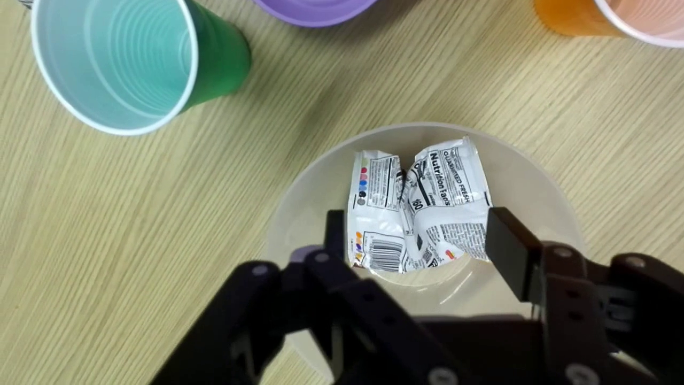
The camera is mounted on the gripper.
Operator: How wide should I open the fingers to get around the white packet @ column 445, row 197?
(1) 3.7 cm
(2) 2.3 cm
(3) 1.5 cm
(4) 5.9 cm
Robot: (4)
